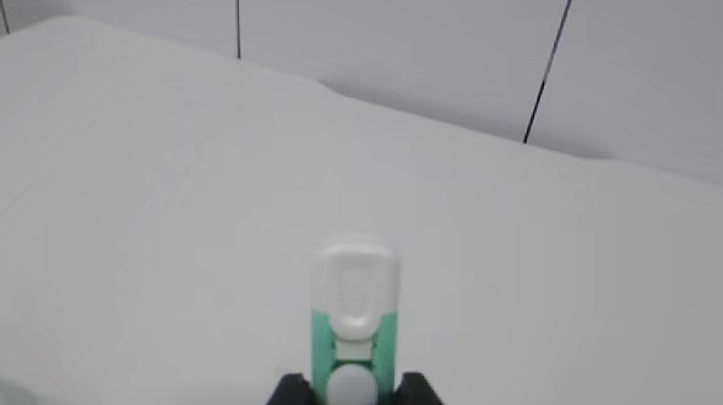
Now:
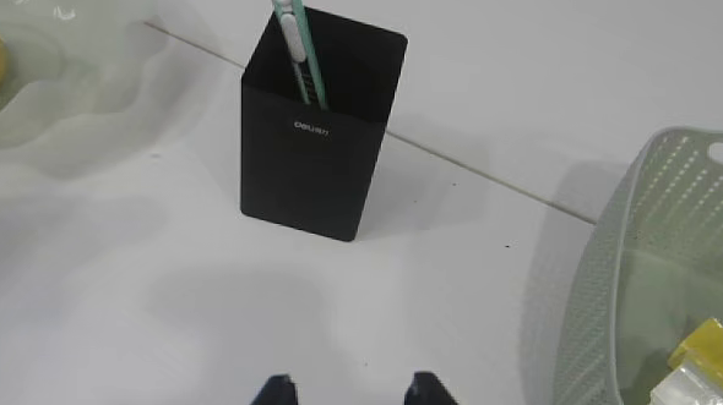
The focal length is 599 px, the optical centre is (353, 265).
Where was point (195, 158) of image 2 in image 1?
out of view
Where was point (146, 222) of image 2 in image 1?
out of view
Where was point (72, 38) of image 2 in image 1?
out of view
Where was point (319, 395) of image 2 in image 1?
out of view
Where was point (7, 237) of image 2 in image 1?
out of view
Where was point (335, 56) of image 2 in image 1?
out of view
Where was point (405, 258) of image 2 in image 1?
out of view
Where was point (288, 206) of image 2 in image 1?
out of view
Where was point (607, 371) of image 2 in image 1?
out of view
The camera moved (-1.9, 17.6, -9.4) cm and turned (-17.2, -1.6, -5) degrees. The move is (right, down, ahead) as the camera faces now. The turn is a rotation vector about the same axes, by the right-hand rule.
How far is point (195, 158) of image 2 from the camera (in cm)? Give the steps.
In image 1: out of view, so can't triangulate
Estimated depth ≈ 39.5 cm
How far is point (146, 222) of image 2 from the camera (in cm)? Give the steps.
In image 1: out of view, so can't triangulate
Estimated depth ≈ 36.2 cm
